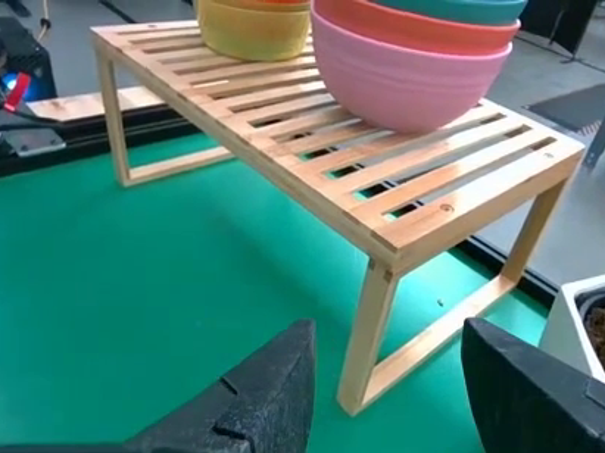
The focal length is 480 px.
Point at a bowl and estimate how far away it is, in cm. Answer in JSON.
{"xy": [408, 88], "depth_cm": 33.7}
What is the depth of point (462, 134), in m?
0.40
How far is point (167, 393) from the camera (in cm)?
37.5
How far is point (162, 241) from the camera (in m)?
0.53
